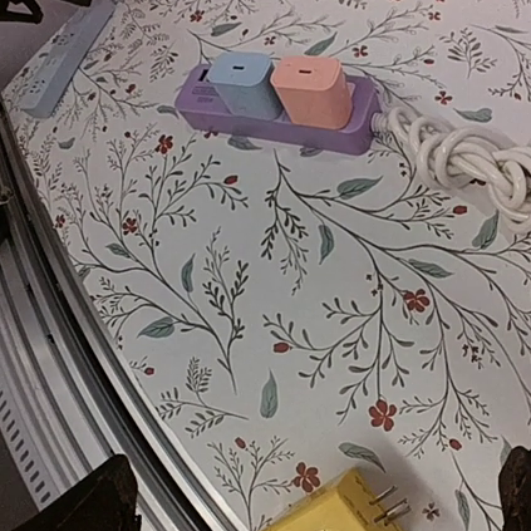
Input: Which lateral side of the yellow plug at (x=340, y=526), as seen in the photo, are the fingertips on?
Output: Left
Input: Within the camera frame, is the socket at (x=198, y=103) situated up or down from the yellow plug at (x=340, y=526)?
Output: Up
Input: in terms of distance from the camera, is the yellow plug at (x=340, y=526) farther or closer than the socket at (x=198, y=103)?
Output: Closer
